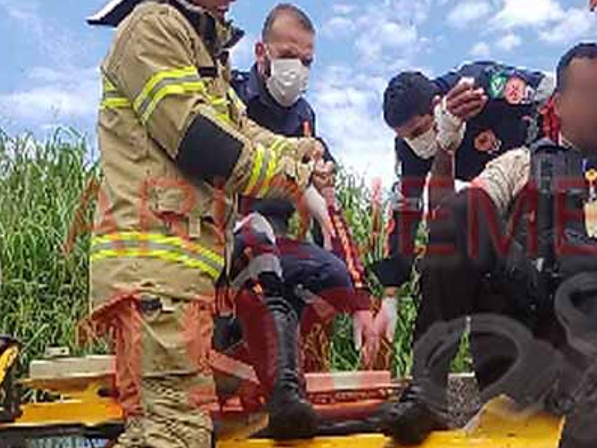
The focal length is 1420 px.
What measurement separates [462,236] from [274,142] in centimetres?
54

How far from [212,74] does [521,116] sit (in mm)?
1325

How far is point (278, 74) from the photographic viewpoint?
518 cm

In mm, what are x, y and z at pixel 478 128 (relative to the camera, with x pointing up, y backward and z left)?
(309, -4603, -585)

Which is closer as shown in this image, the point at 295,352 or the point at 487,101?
the point at 295,352

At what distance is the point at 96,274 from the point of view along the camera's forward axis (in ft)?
11.2

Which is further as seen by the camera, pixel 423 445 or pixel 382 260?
pixel 382 260

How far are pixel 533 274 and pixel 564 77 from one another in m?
0.61

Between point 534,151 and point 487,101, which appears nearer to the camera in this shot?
point 534,151

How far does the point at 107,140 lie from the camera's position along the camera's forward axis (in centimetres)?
356

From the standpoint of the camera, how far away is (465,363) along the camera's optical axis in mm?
7751

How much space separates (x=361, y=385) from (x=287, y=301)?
337 mm

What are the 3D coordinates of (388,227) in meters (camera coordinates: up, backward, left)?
(-0.01, -4.96, -0.32)

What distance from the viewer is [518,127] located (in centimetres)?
462

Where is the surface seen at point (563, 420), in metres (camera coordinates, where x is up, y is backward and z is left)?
(-0.44, -3.18, -0.60)

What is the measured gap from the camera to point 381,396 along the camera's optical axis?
4045 mm

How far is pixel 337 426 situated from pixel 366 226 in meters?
6.93

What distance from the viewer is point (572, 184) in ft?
11.8

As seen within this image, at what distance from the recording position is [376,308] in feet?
20.0

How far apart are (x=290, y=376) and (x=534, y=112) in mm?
1532

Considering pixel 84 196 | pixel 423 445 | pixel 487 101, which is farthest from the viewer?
pixel 487 101

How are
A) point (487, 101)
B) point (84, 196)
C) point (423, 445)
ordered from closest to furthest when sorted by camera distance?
1. point (423, 445)
2. point (84, 196)
3. point (487, 101)

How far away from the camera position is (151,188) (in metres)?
3.43
